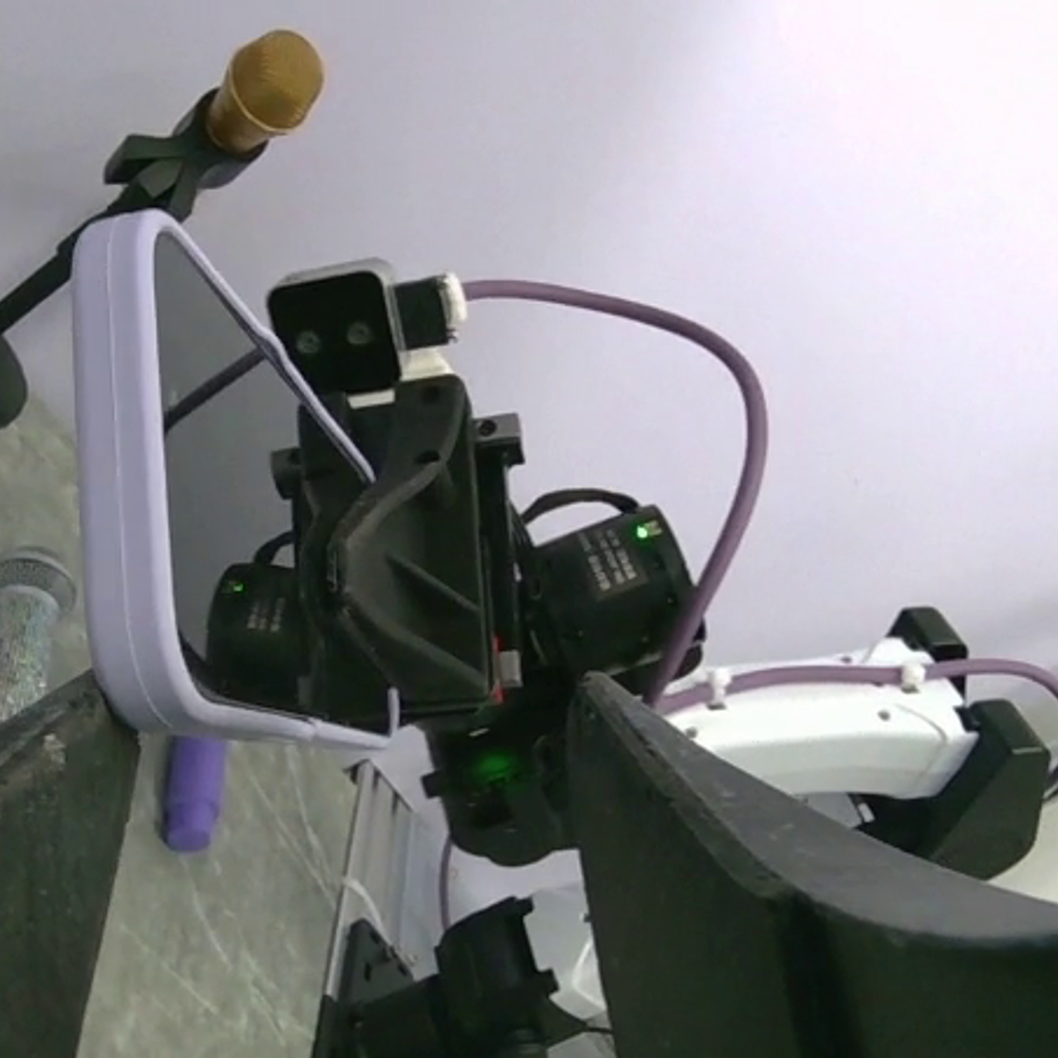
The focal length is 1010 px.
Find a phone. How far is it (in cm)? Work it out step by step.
Pixel: (195, 398)
Edges: (196, 244), (249, 736)
Apparent span = √((249 − 196)² + (736 − 244)²) = 495 px
Real span ≈ 7.4 cm
Depth = focal length × real span ÷ apparent span = 1010 × 7.4 ÷ 495 = 15.1 cm
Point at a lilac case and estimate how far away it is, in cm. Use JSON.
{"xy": [152, 690], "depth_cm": 12.6}
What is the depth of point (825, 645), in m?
0.868
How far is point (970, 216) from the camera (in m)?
0.716
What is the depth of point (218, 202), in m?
0.715
